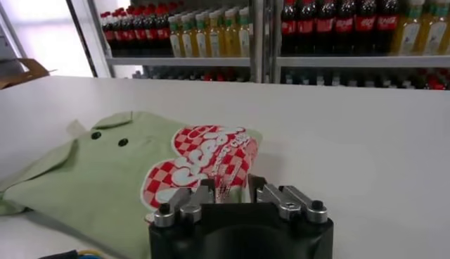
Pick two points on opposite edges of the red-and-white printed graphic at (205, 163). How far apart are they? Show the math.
Real size: about 11.9 cm
Opposite edges: (150, 170), (253, 158)
Size in the image = sqrt((253 - 150)^2 + (170 - 158)^2) = 104 px
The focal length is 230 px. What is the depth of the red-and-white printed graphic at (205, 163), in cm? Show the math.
Distance from the camera = focal length * real size / size in the image = 230 * 11.9 / 104 = 26.3 cm
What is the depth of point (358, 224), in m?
0.221
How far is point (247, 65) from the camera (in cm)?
107.8
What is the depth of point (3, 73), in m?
2.563
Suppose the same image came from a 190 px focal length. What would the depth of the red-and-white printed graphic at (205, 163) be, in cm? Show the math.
Distance from the camera = focal length * real size / size in the image = 190 * 11.9 / 104 = 21.7 cm
